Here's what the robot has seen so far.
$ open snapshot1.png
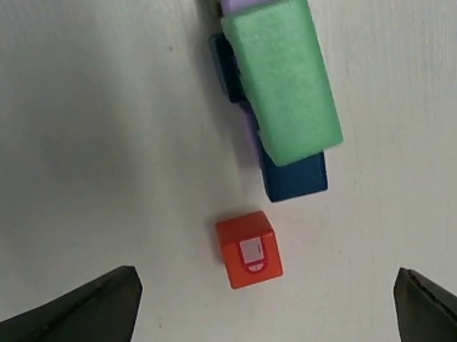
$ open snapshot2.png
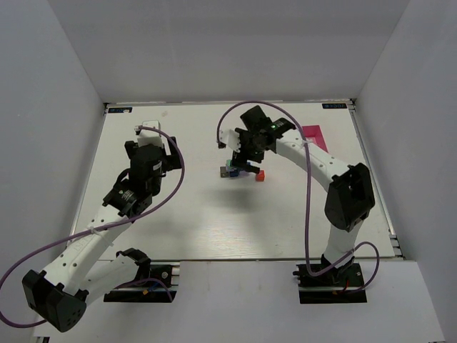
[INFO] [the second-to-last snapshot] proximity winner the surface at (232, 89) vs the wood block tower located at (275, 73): the wood block tower located at (275, 73)
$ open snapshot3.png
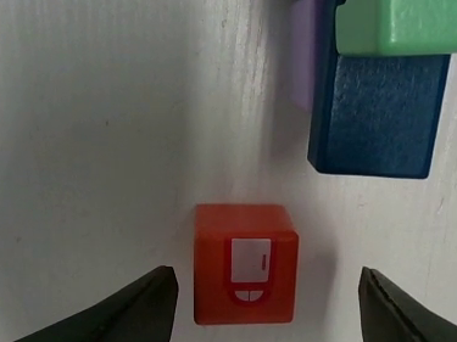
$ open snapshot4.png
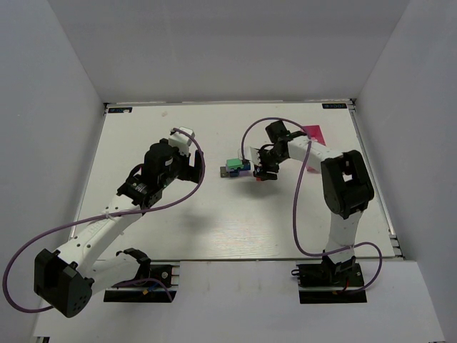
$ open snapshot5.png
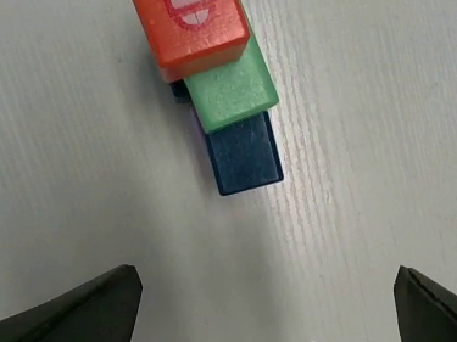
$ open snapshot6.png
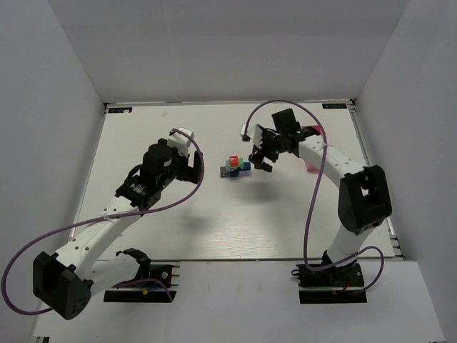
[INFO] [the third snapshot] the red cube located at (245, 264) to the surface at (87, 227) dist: 6 centimetres
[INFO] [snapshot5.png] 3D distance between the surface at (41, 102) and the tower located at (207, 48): 13 centimetres
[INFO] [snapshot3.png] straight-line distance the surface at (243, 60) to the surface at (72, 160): 6 centimetres
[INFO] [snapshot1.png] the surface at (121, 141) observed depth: 26 centimetres
